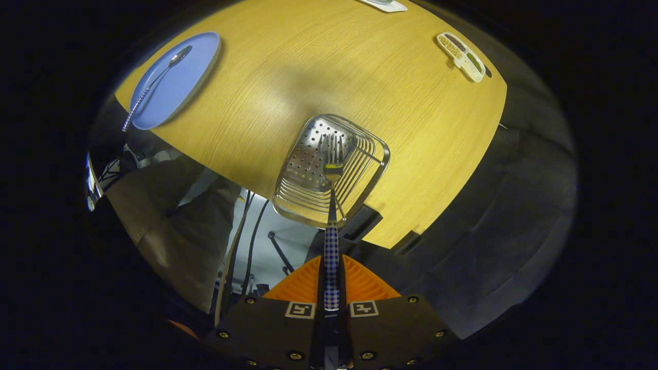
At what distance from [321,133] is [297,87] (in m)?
0.08

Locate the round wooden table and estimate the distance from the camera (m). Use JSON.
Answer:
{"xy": [329, 67], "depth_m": 0.167}

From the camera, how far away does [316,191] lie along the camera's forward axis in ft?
0.83

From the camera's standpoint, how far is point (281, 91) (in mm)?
177

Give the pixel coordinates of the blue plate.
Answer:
[182,85]

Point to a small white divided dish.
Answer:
(461, 56)

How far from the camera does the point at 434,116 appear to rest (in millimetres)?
221

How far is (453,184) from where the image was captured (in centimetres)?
30.4

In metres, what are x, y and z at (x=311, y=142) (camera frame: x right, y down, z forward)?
(-0.030, -0.070, 0.215)

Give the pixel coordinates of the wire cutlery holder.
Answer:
(360, 177)

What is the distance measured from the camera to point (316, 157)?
0.749 feet

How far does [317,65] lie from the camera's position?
0.535 feet

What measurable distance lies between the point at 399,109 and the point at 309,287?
0.27 m

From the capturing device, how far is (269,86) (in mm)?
169

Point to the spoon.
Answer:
(180,56)

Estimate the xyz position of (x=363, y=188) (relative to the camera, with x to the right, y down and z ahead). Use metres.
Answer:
(0.047, 0.001, 0.261)

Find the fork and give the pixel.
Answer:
(332,170)

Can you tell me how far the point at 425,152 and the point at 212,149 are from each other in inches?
13.74

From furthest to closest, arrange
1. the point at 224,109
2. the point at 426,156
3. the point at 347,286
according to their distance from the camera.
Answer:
1. the point at 426,156
2. the point at 224,109
3. the point at 347,286

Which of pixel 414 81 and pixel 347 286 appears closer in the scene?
pixel 347 286

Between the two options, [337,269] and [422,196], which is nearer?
[337,269]

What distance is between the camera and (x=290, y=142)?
21.7cm

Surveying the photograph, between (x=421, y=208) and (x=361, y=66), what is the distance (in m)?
0.32
